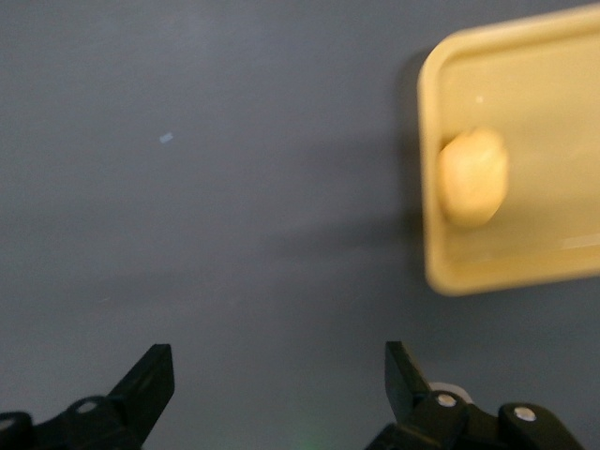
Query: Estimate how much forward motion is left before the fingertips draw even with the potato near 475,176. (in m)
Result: Approx. 0.178 metres.
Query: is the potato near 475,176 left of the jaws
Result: No
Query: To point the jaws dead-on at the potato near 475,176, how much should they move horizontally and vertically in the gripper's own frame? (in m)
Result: Right: 0.169 metres; up: 0.095 metres.
